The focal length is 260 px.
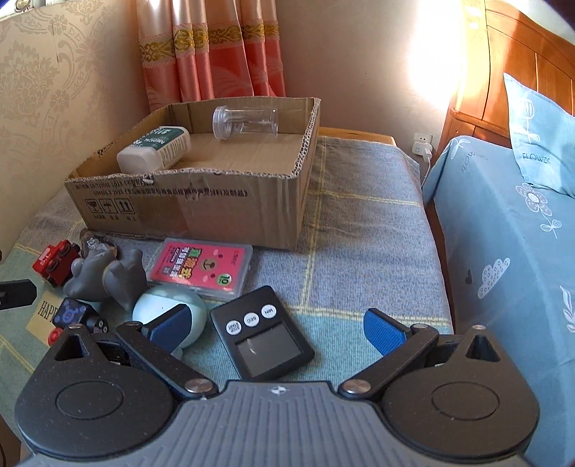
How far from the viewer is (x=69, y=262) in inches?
8.61

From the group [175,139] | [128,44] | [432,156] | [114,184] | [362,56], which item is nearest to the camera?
[114,184]

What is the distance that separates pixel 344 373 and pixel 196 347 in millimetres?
107

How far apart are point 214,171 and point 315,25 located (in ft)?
3.22

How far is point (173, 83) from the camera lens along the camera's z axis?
1.616 feet

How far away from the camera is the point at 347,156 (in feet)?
1.19

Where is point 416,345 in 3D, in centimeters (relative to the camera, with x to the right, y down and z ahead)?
(4.4, 3.1, 7.2)

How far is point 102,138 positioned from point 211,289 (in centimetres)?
48.4

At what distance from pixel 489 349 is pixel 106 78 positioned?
0.68 m

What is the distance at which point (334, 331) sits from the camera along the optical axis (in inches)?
7.32

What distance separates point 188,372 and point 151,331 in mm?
37

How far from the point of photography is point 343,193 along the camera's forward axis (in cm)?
30.2

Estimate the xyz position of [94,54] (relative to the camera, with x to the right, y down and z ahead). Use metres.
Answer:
(-0.373, -0.391, 0.337)

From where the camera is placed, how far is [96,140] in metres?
0.43

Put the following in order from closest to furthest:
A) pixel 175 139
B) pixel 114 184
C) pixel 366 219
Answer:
1. pixel 114 184
2. pixel 366 219
3. pixel 175 139

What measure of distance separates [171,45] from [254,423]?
2.119 ft

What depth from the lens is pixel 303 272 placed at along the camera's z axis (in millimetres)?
224

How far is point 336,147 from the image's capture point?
387 millimetres

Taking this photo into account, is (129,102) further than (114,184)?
Yes

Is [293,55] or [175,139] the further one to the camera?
[293,55]

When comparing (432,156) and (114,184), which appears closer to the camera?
(114,184)

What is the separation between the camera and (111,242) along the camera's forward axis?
250 millimetres

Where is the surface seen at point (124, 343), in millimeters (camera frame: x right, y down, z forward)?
(-49, 32, 72)
